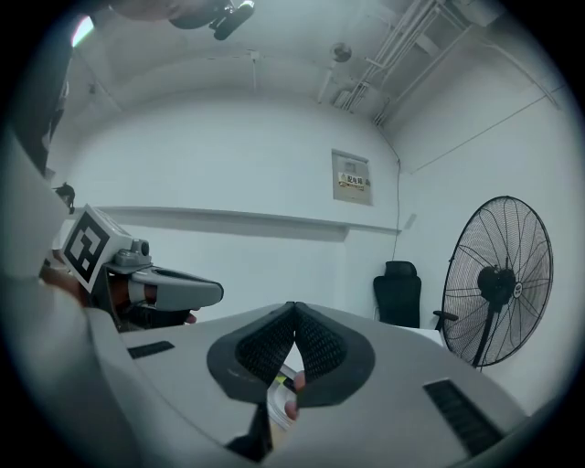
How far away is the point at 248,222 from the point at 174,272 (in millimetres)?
969

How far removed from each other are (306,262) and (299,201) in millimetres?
505

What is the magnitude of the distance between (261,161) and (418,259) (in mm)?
1657

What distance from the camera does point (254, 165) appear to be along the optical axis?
1.02 meters

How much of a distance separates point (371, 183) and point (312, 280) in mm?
1102

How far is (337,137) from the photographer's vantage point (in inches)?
48.50

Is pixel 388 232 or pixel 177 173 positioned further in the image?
pixel 388 232

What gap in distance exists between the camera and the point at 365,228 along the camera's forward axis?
118.9 centimetres

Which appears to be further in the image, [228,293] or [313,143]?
[313,143]

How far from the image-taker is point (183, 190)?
0.89m

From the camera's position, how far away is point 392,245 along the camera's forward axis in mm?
1222

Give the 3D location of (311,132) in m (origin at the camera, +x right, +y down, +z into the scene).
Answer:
(0.163, -0.997, 1.173)

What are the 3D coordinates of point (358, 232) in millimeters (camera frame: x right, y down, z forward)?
(580, -16, 1181)

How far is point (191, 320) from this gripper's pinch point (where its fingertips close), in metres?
0.15

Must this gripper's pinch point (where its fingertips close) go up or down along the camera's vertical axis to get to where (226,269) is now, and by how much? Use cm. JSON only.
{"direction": "down", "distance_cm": 22.2}

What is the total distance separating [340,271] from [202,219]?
1269mm

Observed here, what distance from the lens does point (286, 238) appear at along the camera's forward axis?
1.13 m

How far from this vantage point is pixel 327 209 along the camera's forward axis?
3.587 feet

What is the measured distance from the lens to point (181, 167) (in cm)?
90.0

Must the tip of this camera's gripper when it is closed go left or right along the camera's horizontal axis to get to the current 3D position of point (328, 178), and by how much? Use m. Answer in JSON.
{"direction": "right", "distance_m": 0.303}

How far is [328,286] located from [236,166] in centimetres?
126.7

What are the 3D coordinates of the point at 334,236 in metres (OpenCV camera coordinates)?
(0.353, 0.017, 1.208)

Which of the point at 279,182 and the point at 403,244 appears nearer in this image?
the point at 279,182

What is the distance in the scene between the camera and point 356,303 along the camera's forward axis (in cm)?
112.0

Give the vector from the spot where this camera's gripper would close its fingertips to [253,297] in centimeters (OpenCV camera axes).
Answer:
(-32.0, 45.2, 91.9)
